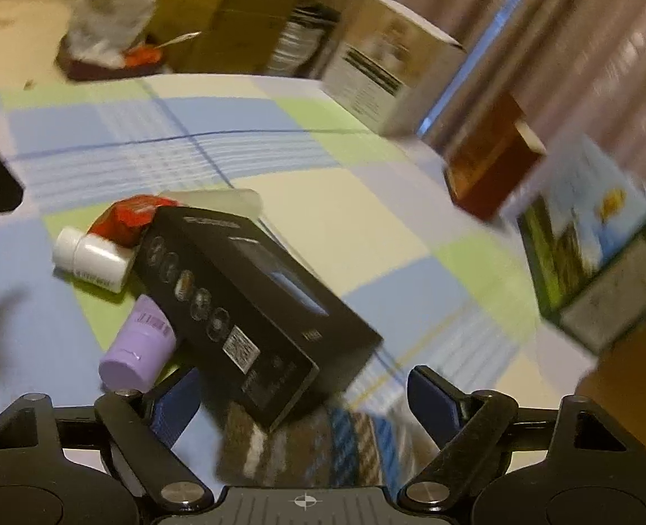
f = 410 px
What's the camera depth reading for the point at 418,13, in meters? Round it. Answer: 1.33
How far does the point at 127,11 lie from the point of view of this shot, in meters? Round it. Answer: 0.88
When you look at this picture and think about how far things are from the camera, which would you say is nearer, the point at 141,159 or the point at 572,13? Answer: point at 141,159
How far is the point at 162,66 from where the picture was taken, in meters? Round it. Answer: 1.00
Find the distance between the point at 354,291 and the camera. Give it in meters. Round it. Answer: 0.33
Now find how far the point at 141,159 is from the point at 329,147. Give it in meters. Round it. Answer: 0.25
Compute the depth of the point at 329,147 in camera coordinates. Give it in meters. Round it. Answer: 0.50
